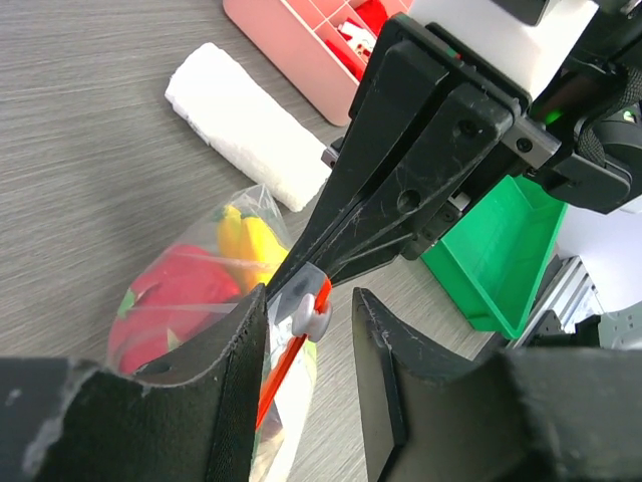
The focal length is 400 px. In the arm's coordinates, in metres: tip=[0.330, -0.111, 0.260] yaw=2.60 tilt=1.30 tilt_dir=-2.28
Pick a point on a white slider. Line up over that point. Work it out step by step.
White slider: pixel (313, 312)
Where the gripper would land: (169, 351)
Offset right in the picture: about 0.004 m
Offset up in the picture: about -0.005 m (as if seen from straight overhead; perspective puts the point's pixel above the landing spot)
Picture right, in the arm's axes = (cos(yaw), sin(yaw)) = (cos(2.60), sin(2.60)) = (-0.857, 0.516)
Picture up, in the arm's axes = (-sin(yaw), cos(yaw)) = (-0.516, -0.857)
Move = offset right * picture right + offset up * picture up = 0.004 * (-0.857, 0.516) + (-0.005) * (-0.516, -0.857) = (-0.001, 0.006) m
Goal = tip + move = (0.330, -0.111) + (-0.001, 0.006) = (0.329, -0.105) m
Length of the move = sqrt((-0.001)^2 + 0.006^2) = 0.006 m
Lined up before moving (within 0.02 m)? 0.006 < 0.02, so yes
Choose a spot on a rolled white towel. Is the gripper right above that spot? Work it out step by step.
Rolled white towel: pixel (246, 125)
Where the gripper would land: (169, 351)
Offset right in the picture: about 0.033 m
Offset up in the picture: about 0.217 m
Picture right, in the arm's axes = (cos(yaw), sin(yaw)) = (cos(2.60), sin(2.60)) = (-0.857, 0.516)
Picture up, in the arm's axes = (-sin(yaw), cos(yaw)) = (-0.516, -0.857)
Move = offset right * picture right + offset up * picture up = 0.033 * (-0.857, 0.516) + 0.217 * (-0.516, -0.857) = (-0.140, -0.169) m
Goal = tip + move = (0.330, -0.111) + (-0.140, -0.169) = (0.190, -0.280) m
Length of the move = sqrt((-0.140)^2 + (-0.169)^2) = 0.219 m
Lined up (within 0.02 m)? 0.219 >= 0.02, so no
